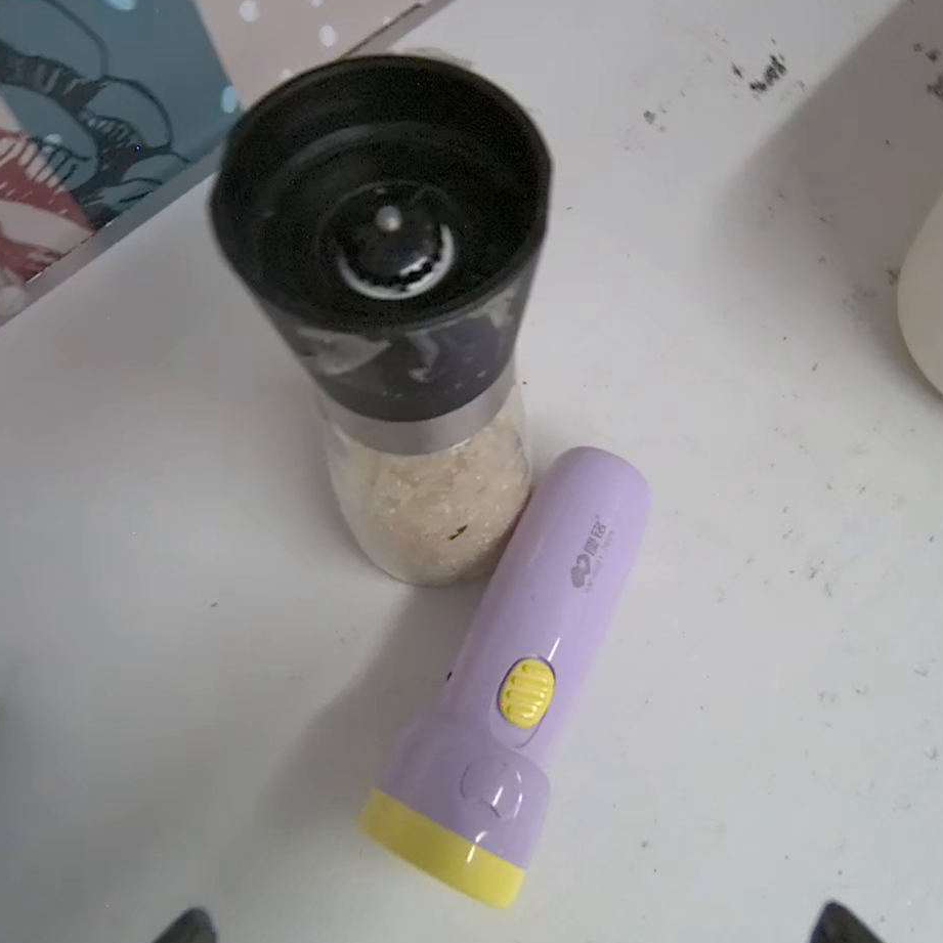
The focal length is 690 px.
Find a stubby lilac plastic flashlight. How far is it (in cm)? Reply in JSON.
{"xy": [456, 810], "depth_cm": 16.5}
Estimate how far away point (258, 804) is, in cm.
20.7
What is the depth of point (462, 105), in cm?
13.5
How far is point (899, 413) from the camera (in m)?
0.257
